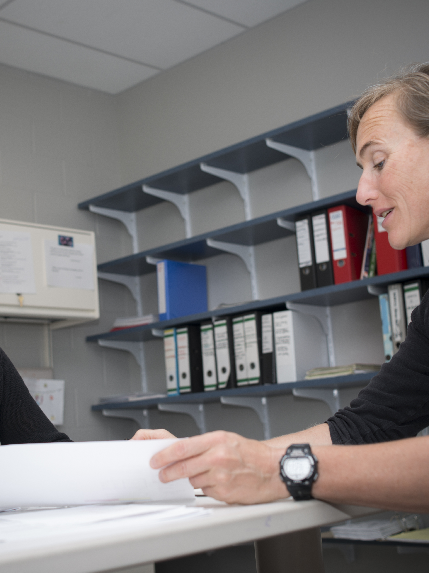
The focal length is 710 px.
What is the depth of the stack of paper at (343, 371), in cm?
255.1
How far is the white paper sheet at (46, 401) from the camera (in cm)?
341.4
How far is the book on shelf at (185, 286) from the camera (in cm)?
332.4
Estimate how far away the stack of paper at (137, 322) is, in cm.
351.8
